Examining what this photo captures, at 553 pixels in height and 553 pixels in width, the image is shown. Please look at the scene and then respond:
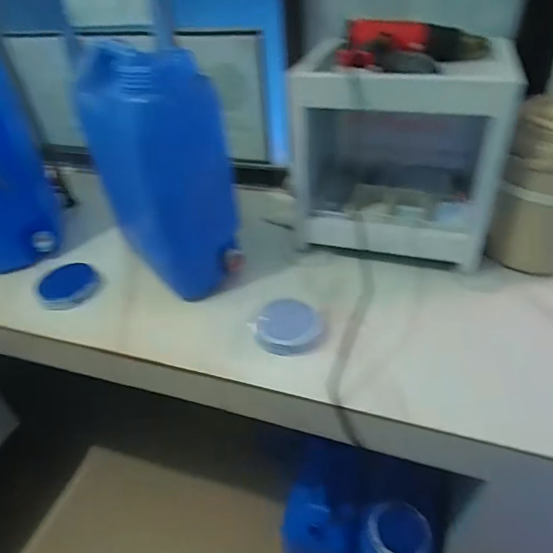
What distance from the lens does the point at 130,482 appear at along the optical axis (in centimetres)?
142.2

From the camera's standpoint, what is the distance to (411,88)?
2.312 ft

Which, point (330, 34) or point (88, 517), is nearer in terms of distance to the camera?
point (330, 34)

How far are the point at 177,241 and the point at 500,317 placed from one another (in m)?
0.610

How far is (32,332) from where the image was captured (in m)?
0.810

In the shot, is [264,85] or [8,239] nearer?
[8,239]

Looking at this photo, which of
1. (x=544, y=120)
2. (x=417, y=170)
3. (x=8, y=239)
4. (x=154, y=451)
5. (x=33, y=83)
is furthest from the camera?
(x=154, y=451)

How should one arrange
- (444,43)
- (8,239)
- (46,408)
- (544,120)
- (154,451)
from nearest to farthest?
(544,120) → (444,43) → (8,239) → (46,408) → (154,451)

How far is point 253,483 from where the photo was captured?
4.724 feet

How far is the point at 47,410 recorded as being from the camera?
1304 mm

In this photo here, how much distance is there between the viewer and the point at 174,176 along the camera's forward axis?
2.307 ft

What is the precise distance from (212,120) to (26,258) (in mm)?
541

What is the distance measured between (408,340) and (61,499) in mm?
1185

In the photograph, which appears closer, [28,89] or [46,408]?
[28,89]

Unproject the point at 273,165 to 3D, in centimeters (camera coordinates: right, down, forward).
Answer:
(-0.8, -28.2, 112.9)

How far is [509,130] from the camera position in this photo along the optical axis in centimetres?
67.9

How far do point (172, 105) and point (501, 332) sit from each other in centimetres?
68.2

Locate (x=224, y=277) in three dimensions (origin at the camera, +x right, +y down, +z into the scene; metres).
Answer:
(-0.103, 0.002, 0.881)

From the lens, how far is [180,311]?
0.865 meters

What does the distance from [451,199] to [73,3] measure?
38.70 inches

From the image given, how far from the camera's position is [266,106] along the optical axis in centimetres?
104.8

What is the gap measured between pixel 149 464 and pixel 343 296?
1070mm

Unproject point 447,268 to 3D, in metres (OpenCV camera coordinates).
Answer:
(0.332, -0.016, 0.863)
